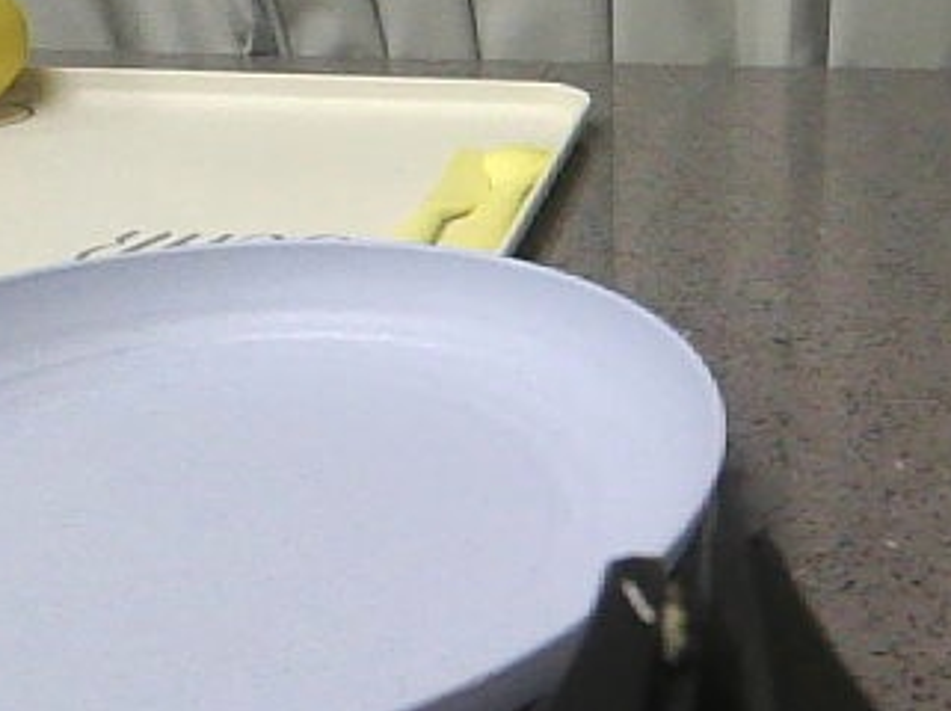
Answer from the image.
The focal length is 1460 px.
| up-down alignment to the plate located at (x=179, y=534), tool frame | 9.8 cm down |
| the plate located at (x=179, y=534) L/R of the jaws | Left |
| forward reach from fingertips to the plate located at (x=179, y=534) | 18.2 cm |
